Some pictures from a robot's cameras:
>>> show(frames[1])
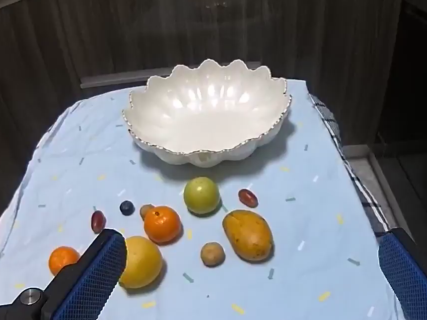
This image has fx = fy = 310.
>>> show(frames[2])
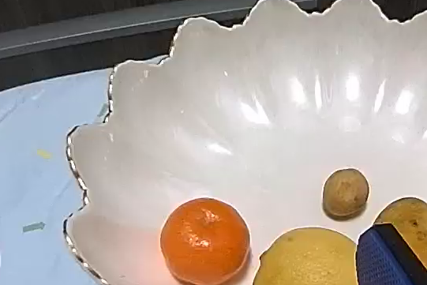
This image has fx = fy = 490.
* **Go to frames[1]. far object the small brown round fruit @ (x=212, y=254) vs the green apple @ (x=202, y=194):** the green apple
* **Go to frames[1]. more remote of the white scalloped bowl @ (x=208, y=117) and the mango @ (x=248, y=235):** the white scalloped bowl
